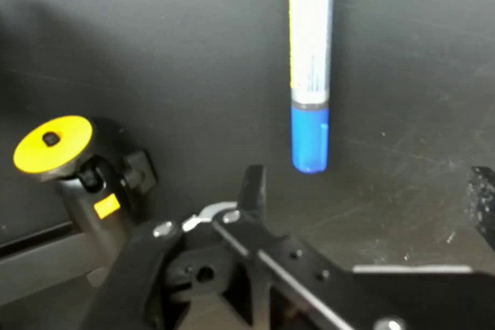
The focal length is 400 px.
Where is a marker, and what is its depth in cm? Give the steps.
Pixel: (308, 142)
Opposite edges: (290, 57), (329, 57)
Size in pixels = 329 - 290 = 39 px
True size ≈ 1.7 cm
Depth = focal length * true size / size in pixels = 400 * 1.7 / 39 = 17.4 cm
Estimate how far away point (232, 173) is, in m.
0.224
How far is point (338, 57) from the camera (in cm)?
19.1
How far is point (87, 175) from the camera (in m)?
0.189
